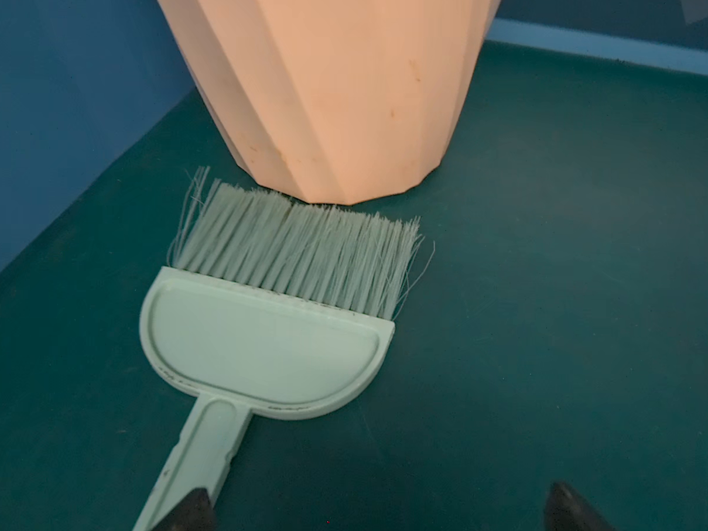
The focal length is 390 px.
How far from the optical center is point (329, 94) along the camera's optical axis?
0.552 ft

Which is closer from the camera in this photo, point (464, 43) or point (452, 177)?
point (464, 43)

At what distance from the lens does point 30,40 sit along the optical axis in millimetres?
220

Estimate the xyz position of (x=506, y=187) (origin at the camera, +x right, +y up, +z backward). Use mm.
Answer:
(95, 45, -238)

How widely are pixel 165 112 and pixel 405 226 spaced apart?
0.191 metres

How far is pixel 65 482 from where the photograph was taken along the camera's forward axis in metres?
0.153

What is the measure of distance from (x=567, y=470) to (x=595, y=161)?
18.9 centimetres

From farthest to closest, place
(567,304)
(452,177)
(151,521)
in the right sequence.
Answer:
(452,177), (567,304), (151,521)

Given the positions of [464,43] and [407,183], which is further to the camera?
[407,183]

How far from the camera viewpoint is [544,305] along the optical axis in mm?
190

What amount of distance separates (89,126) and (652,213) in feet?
1.150

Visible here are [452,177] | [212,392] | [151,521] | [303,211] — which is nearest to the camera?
[151,521]

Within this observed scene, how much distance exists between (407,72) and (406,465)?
0.498 feet

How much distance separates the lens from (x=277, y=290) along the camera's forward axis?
0.191 m

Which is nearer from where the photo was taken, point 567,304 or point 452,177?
point 567,304

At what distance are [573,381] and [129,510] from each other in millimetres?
181

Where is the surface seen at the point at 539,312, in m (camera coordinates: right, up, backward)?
(0.092, -0.022, -0.188)

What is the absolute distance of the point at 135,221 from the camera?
8.88 inches

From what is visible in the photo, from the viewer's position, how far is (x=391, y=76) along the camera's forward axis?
0.550 ft

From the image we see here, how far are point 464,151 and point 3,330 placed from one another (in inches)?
10.29

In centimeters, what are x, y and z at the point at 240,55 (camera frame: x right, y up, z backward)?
(-4.5, 7.9, -15.9)

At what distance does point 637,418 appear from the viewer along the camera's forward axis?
6.26 inches

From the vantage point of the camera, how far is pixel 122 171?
0.249 m
